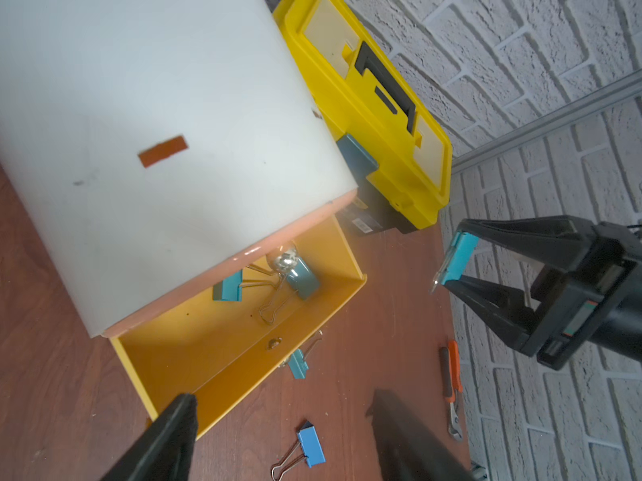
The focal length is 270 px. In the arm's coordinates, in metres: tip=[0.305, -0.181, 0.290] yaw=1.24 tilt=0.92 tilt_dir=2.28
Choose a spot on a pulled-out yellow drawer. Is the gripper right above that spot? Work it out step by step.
Pulled-out yellow drawer: pixel (200, 351)
Spot straight below the gripper: (174, 359)
Error right in the image ≈ 0.022 m
Error up in the image ≈ 0.006 m
Image right, in the arm's axes = (cos(yaw), sin(yaw)) = (cos(1.24), sin(1.24)) = (0.325, 0.946)
Image up, in the arm's axes = (-sin(yaw), cos(yaw)) = (-0.946, 0.325)
Move = error right × image right + error up × image up = 0.022 × (0.325, 0.946) + 0.006 × (-0.946, 0.325) = (0.001, 0.023) m
Goal = tip + move = (0.305, -0.181) + (0.001, 0.023) = (0.306, -0.158) m
Distance to move = √(0.001² + 0.023²) = 0.023 m
Lined up (within 0.02 m)? 0.023 ≥ 0.02, so no
